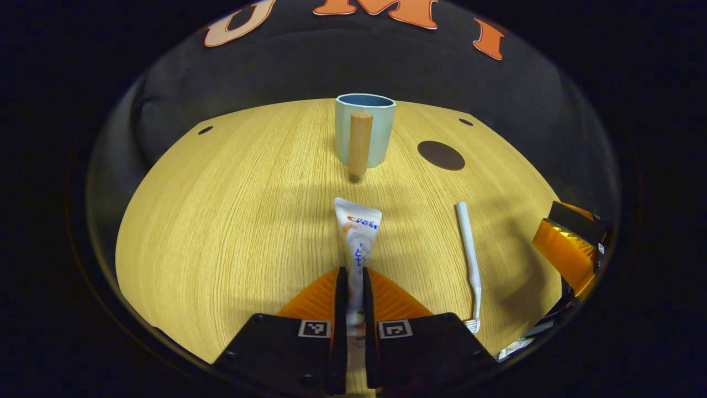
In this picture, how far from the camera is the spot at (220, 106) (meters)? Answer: That's 0.327 meters.
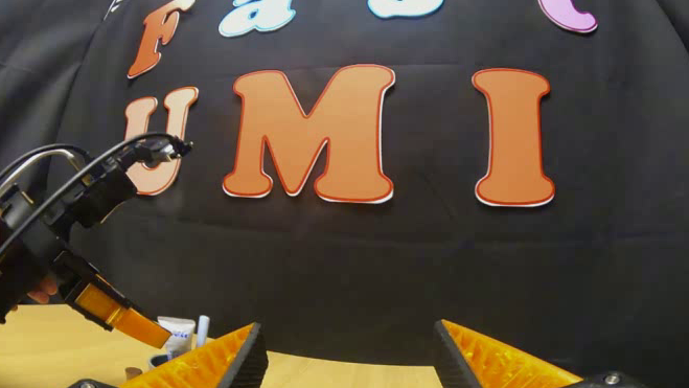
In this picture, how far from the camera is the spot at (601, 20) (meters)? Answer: That's 0.487 meters.
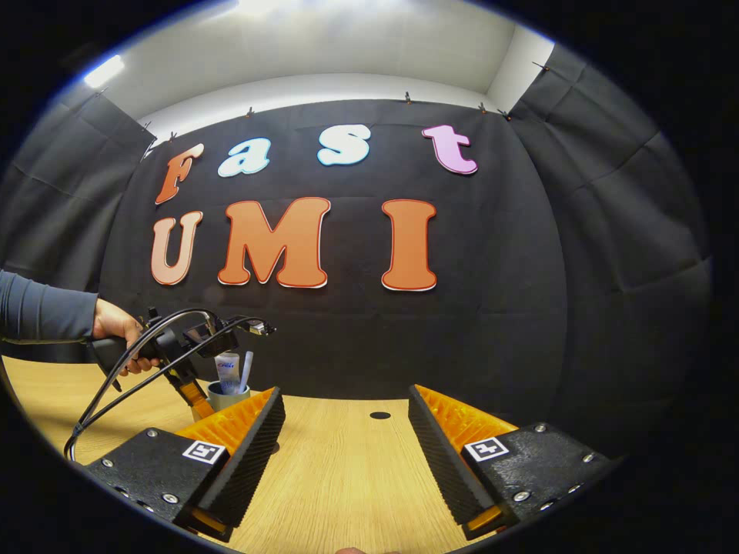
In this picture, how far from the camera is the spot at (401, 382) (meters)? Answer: That's 0.630 meters.
